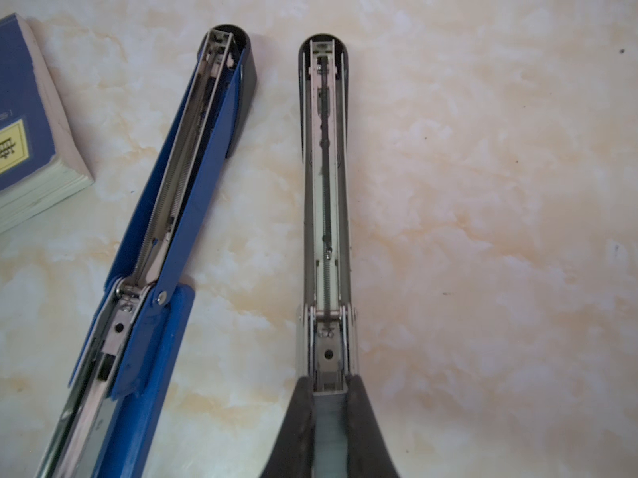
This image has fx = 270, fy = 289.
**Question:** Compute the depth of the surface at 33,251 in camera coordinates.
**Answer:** 15.7 cm

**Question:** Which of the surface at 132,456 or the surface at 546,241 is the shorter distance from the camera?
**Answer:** the surface at 132,456

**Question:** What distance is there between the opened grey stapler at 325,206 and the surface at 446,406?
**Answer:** 11.1 cm

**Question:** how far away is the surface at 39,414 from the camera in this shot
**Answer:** 13.9 cm

